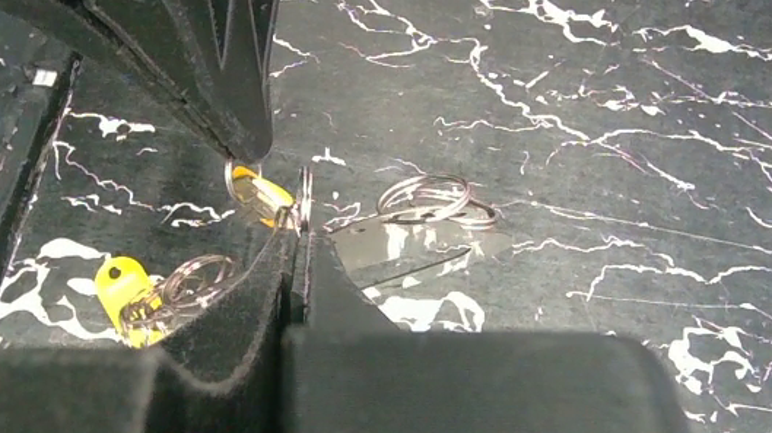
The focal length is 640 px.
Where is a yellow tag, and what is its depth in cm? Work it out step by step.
Location: (127, 292)
Edges: (108, 313), (154, 288)
Size in pixels = sqrt((154 - 108)**2 + (313 - 288)**2) = 52 px
Real size ~ 2.2 cm
Distance from the camera = focal length * real size / size in pixels = 640 * 2.2 / 52 = 27.1 cm
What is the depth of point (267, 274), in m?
0.110
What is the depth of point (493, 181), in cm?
32.3
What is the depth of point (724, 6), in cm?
38.8
